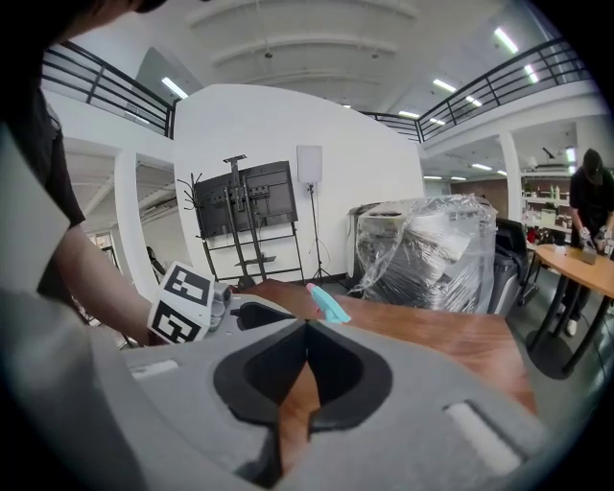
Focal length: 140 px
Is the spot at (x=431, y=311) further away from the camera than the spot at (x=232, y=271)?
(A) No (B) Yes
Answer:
A
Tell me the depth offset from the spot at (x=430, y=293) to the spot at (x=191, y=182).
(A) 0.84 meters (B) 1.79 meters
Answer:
A
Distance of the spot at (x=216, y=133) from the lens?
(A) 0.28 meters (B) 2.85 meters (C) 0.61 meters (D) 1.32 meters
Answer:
D
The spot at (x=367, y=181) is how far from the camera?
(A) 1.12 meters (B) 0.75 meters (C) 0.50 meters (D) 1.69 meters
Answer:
D
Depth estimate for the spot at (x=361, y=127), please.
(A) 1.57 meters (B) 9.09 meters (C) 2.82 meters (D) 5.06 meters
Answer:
A
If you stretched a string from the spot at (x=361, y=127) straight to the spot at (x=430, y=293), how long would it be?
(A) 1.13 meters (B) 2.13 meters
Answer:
B
